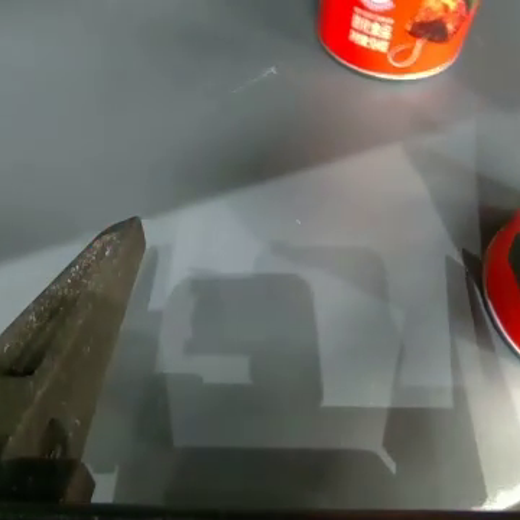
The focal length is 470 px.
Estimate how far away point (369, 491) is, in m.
0.127
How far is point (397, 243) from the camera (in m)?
0.166
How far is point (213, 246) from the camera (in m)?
0.161
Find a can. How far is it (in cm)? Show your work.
Pixel: (396, 38)
Edges: (321, 39), (464, 39)
Apparent size = 464 - 321 = 143 px
Actual size: about 6.1 cm
Depth = focal length * actual size / apparent size = 470 * 6.1 / 143 = 20.0 cm
